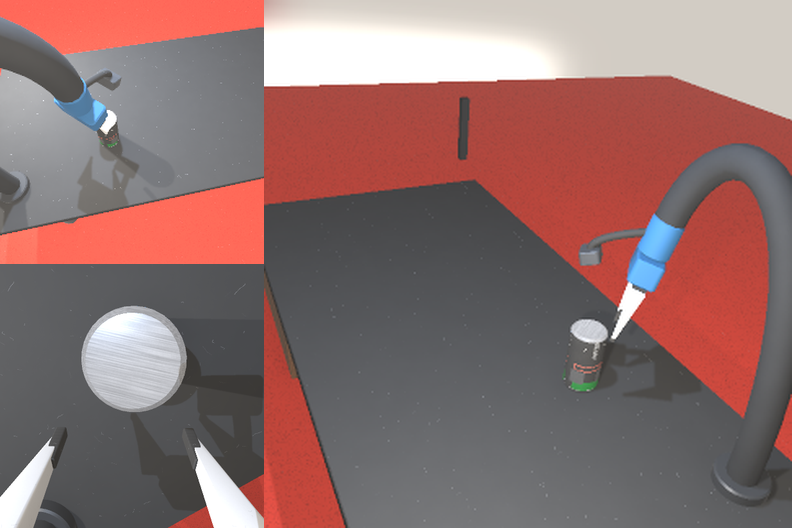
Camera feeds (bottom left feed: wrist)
> Quick check: fingertips to the can at column 134, row 359, along the approach axis, how far?
19 mm
> Is the gripper pointing at the can at column 134, row 359 tightly enough, meaning within 22 mm?
(1) Yes
(2) No
2
